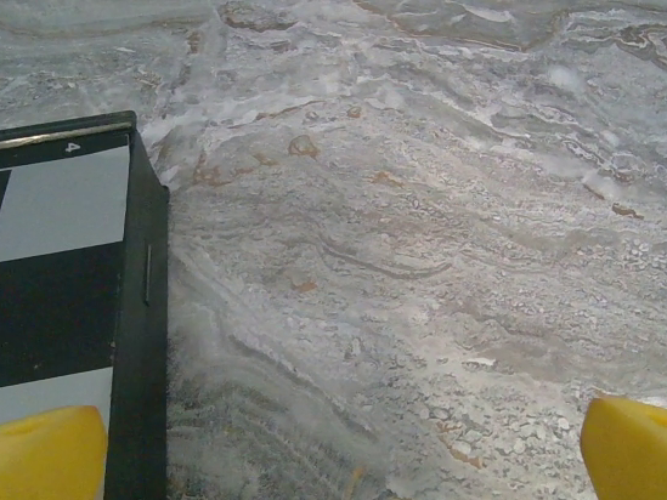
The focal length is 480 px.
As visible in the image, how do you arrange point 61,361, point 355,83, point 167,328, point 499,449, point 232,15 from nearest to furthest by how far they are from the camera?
point 61,361, point 499,449, point 167,328, point 355,83, point 232,15

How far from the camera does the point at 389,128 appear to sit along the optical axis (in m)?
0.23

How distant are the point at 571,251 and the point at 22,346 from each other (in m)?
0.18

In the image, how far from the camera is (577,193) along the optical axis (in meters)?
0.20

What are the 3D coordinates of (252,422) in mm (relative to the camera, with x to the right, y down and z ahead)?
(-25, 54, 148)

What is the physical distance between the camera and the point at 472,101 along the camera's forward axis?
0.777ft

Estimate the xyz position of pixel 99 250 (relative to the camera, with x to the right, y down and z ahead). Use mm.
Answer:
(-68, 0, 139)

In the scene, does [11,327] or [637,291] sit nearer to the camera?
[11,327]

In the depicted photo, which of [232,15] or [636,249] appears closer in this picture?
[636,249]

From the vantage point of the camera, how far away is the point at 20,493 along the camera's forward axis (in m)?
0.07

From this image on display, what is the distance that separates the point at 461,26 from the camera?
27.8cm

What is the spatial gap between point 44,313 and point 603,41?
29.7 cm

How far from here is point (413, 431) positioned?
0.14 meters

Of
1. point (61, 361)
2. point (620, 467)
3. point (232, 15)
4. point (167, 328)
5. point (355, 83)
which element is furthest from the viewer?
point (232, 15)

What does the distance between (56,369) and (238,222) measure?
0.09 metres

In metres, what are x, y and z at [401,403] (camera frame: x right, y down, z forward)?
(0.021, 0.048, 0.150)

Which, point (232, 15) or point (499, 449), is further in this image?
point (232, 15)

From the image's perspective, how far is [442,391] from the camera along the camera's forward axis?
15.2cm

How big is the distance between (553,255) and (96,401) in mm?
159

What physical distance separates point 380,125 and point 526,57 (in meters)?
0.10

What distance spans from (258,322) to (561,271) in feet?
0.37

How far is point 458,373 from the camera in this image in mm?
155

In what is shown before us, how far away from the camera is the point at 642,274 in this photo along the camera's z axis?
0.17m
